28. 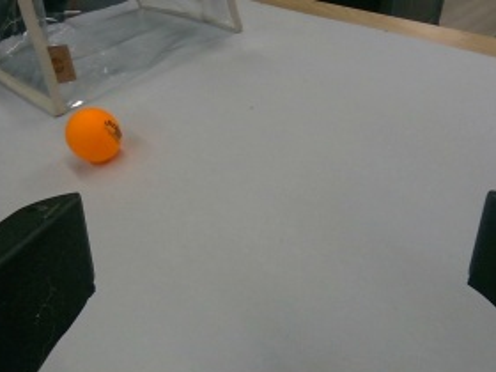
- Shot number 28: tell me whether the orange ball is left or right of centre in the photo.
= left
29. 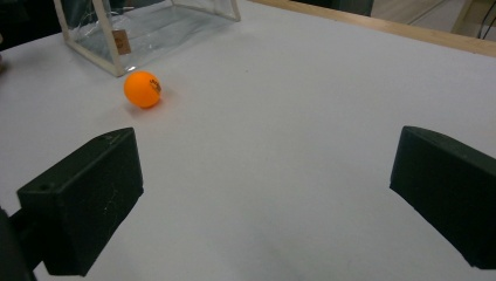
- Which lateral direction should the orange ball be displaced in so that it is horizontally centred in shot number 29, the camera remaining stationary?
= right
